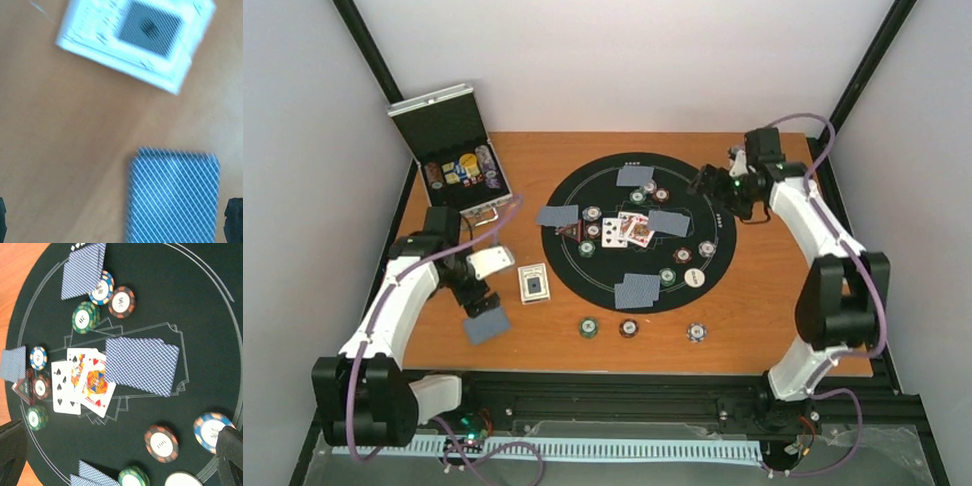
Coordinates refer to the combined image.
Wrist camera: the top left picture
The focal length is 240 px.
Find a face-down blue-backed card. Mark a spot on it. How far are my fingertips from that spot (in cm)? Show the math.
Where the fingertips would meet: at (115, 213), depth ≈ 9.5 cm
Face-down blue-backed card: at (173, 207), depth ≈ 18.5 cm
Ahead = object depth - fingertip depth = 18.5 - 9.5 = 9.0 cm
Right of the fingertips ≈ 4.5 cm
Down from the fingertips ≈ 2.7 cm
Total distance = sqrt(ahead^2 + right^2 + down^2) = sqrt(9.0^2 + 4.5^2 + 2.7^2) = 10.4 cm
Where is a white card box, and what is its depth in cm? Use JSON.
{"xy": [134, 32], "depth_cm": 16.0}
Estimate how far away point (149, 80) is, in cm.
16.4
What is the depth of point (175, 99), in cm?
18.2
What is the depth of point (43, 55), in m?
0.188
